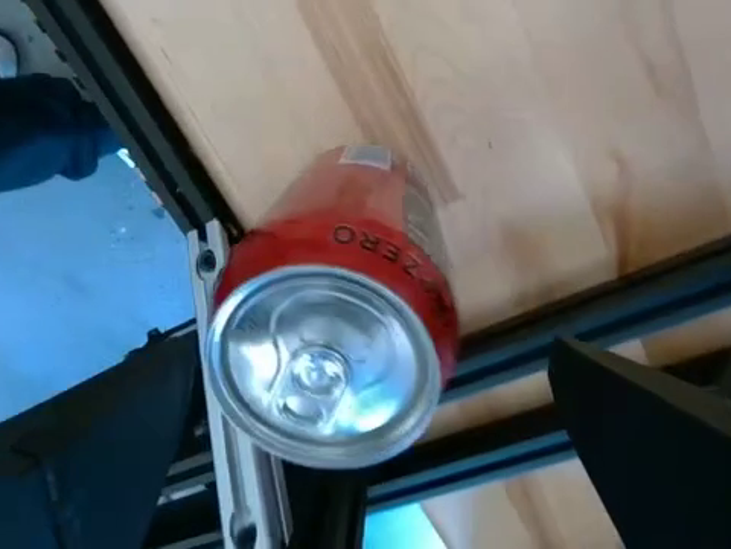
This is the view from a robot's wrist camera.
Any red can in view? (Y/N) Y
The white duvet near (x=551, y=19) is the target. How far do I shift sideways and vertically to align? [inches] There isn't a white duvet in this view.
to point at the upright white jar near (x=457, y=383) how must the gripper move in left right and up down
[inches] I don't see any upright white jar in this image.
